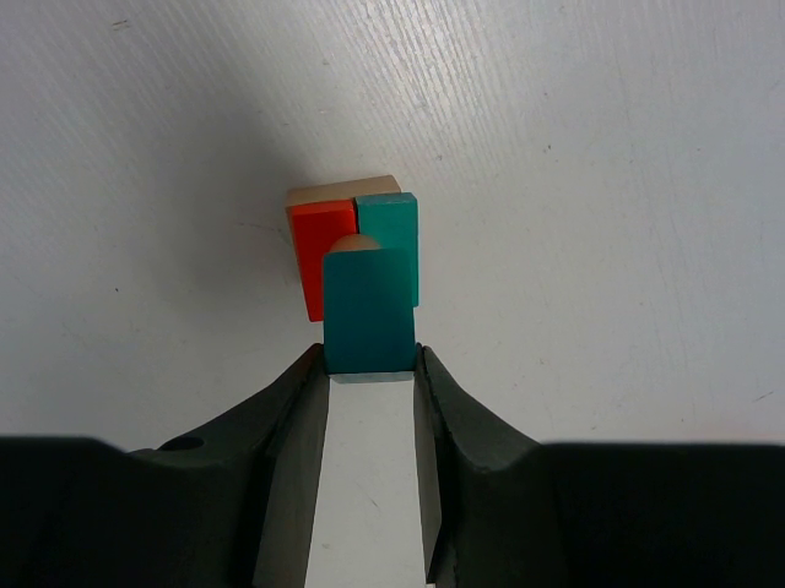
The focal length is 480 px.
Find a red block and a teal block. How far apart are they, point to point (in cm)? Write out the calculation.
Red block: at (320, 223), depth ≈ 19.3 cm
Teal block: at (369, 311), depth ≈ 13.4 cm
Difference in the image plane ≈ 4.1 cm
Depth difference = 19.3 - 13.4 = 5.9 cm
Distance = √(difference in the image plane² + depth difference²) = √(4.1² + 5.9²) = 7.2 cm
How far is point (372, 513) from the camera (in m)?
0.336
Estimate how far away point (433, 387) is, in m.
0.106
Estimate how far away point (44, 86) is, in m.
0.187
